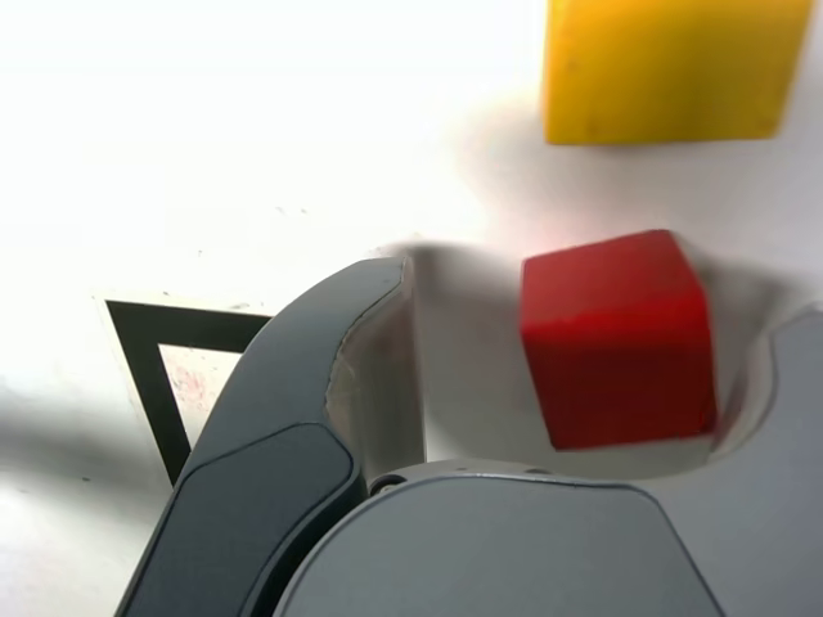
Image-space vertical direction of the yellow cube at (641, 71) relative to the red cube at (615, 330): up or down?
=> Up
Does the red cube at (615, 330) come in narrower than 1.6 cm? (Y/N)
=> N
